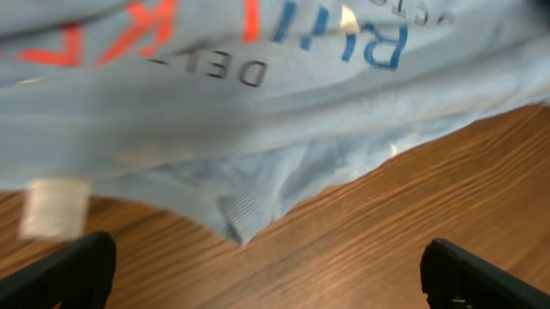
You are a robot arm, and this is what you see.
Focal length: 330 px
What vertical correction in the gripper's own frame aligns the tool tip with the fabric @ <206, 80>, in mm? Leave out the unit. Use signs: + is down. -20
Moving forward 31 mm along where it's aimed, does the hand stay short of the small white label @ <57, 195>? yep
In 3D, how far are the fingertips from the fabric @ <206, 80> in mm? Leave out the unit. 110
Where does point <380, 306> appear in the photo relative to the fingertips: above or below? below
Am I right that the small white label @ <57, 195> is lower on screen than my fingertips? nope
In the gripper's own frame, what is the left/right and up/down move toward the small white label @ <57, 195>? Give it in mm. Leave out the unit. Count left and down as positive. (111, 30)
